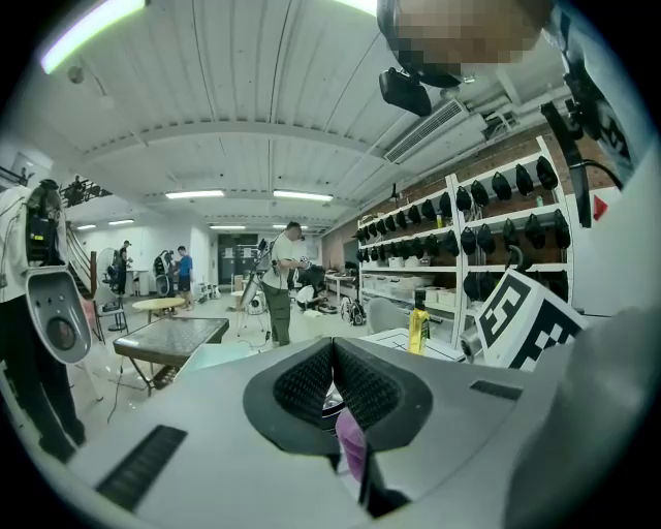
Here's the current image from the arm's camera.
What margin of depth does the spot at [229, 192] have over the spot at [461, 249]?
1.91 meters
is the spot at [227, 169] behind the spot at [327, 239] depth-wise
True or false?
false
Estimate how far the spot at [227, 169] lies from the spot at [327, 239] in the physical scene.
3.65 meters
